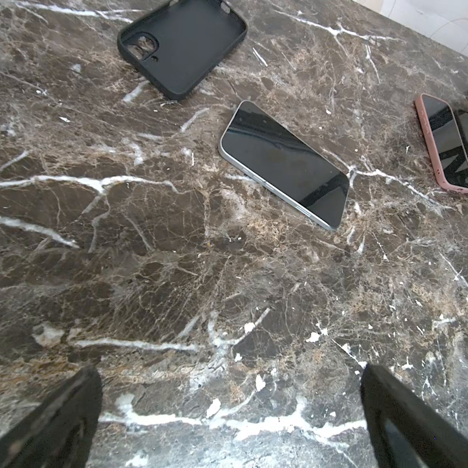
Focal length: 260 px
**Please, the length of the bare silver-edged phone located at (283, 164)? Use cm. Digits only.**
14.7

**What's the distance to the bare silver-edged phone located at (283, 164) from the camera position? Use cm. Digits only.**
26.6

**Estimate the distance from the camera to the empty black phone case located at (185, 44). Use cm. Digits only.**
27.1

